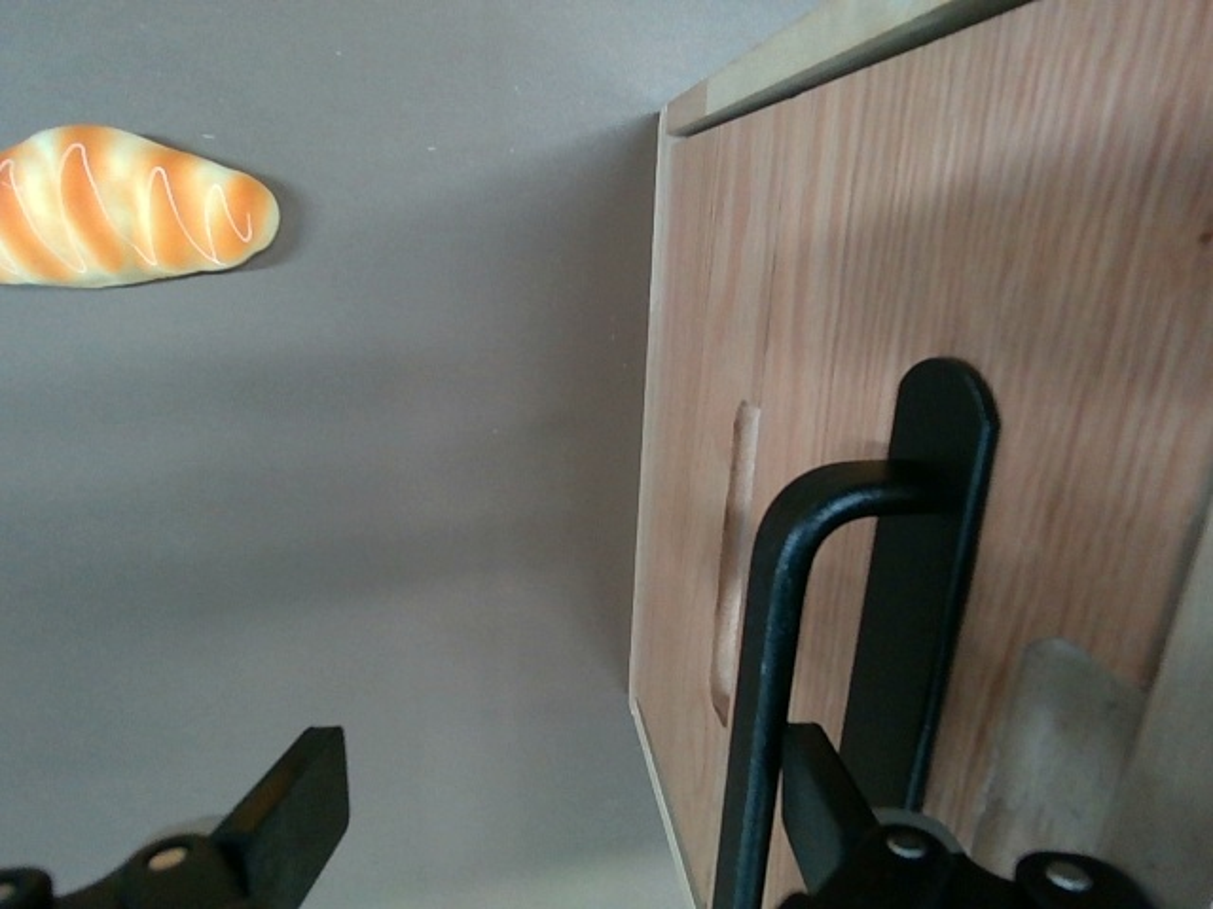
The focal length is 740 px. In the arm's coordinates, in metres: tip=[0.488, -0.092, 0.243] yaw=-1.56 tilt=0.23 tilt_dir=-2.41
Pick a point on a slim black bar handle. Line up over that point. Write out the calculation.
Slim black bar handle: at (933, 478)
Spot straight below the gripper: (514, 412)
Error right in the picture ~ 0.072 m
Error up in the picture ~ 0.054 m, ignoring height (the point only appears below the landing spot because of the viewpoint)
Picture right, in the arm's axes = (cos(yaw), sin(yaw)) = (cos(-1.56), sin(-1.56)) = (0.011, -1.000)
Picture up, in the arm's axes = (-sin(yaw), cos(yaw)) = (1.000, 0.011)
Move = error right * picture right + error up * picture up = 0.072 * (0.011, -1.000) + 0.054 * (1.000, 0.011) = (0.055, -0.071) m
Target = tip + move = (0.488, -0.092) + (0.055, -0.071) = (0.543, -0.163) m
Distance to move = sqrt(0.055**2 + (-0.071)**2) = 0.090 m
Already lined up (within 0.02 m)? 0.090 >= 0.02, so no
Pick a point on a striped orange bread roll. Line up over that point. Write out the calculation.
Striped orange bread roll: at (107, 207)
Spot straight below the gripper: (514, 412)
Error right in the picture ~ -0.162 m
Error up in the picture ~ 0.105 m
Picture right, in the arm's axes = (cos(yaw), sin(yaw)) = (cos(-1.56), sin(-1.56)) = (0.011, -1.000)
Picture up, in the arm's axes = (-sin(yaw), cos(yaw)) = (1.000, 0.011)
Move = error right * picture right + error up * picture up = -0.162 * (0.011, -1.000) + 0.105 * (1.000, 0.011) = (0.103, 0.163) m
Target = tip + move = (0.488, -0.092) + (0.103, 0.163) = (0.591, 0.071) m
Distance to move = sqrt(0.103**2 + 0.163**2) = 0.193 m
Already lined up (within 0.02 m)? 0.193 >= 0.02, so no
